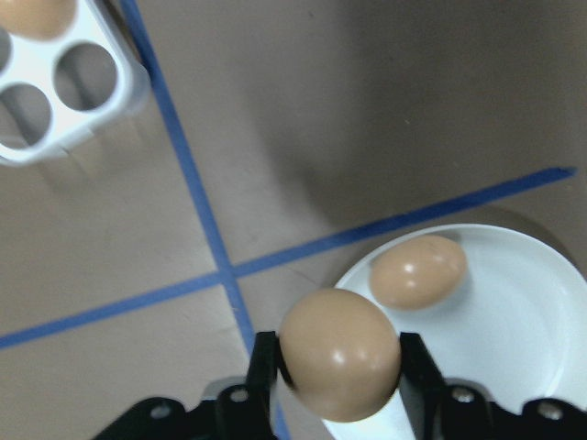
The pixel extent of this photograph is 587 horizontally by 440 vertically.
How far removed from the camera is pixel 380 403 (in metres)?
0.134

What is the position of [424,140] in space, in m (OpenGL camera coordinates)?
(0.078, 0.049, -0.263)

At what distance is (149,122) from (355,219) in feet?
0.480

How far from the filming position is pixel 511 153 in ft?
0.856

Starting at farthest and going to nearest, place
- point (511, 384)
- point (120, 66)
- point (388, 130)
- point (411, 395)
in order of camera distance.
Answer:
point (511, 384)
point (388, 130)
point (120, 66)
point (411, 395)

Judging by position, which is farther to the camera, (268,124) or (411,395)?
(268,124)

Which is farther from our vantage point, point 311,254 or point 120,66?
point 311,254

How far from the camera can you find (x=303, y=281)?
0.285 m

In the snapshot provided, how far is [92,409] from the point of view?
31.6 cm

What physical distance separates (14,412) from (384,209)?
0.316 metres

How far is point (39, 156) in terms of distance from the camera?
0.262m

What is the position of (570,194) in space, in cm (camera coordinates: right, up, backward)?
(16.9, 1.6, -26.3)

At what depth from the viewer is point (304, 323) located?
0.461 ft

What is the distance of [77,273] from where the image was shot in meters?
0.295

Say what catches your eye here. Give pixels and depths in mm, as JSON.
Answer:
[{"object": "white plate", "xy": [523, 330], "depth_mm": 278}, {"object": "brown egg", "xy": [339, 354], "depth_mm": 132}]

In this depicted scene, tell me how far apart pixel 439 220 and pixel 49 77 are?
0.249m

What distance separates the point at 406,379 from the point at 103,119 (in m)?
0.221

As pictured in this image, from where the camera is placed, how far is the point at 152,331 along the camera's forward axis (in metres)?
0.300
